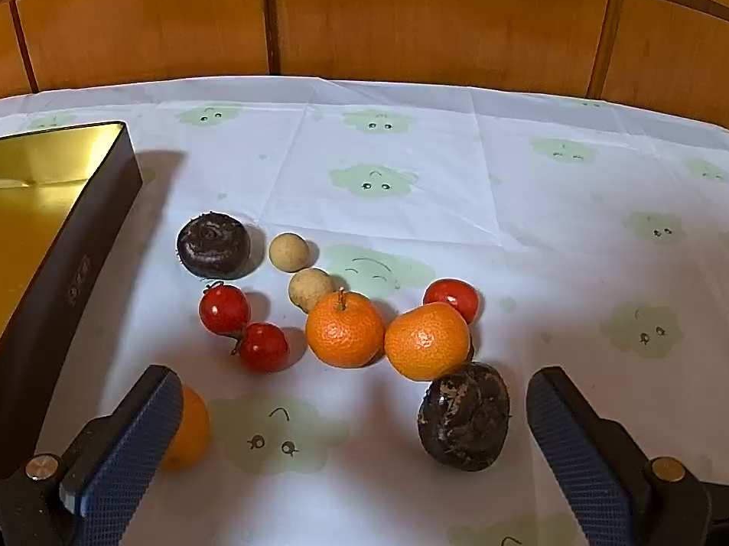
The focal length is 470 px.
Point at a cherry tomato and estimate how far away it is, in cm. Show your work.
Pixel: (459, 294)
Endpoints: (429, 286), (478, 308)
Apparent span = √((478 - 429)² + (308 - 286)²) = 54 px
Actual span ≈ 3.0 cm
Depth = focal length · actual span / apparent span = 470 · 3.0 / 54 = 26.1 cm
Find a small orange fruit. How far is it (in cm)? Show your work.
Pixel: (344, 328)
Endpoints: (305, 329), (384, 329)
Apparent span = 384 - 305 = 79 px
Actual span ≈ 3.9 cm
Depth = focal length · actual span / apparent span = 470 · 3.9 / 79 = 23.2 cm
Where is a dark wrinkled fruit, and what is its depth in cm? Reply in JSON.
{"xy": [463, 414], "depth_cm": 18.5}
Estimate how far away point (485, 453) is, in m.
0.186
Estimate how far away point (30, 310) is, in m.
0.194
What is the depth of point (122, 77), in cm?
54.6
